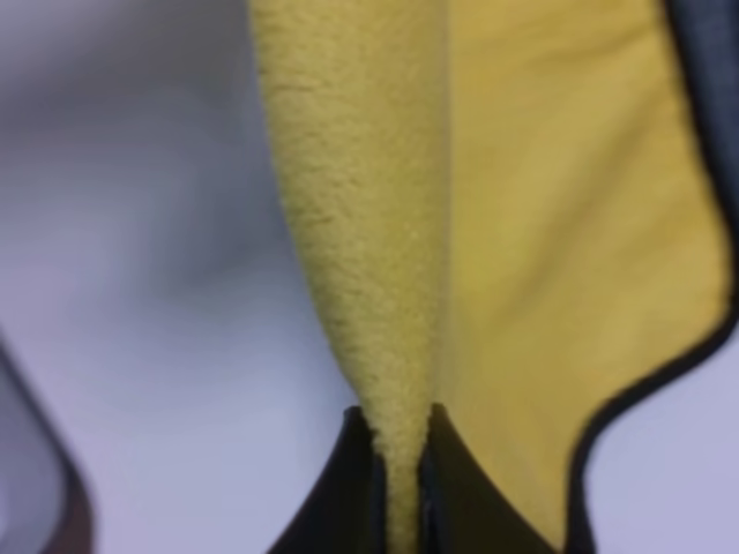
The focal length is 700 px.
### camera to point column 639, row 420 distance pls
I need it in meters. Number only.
0.282

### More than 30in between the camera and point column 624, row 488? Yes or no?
no

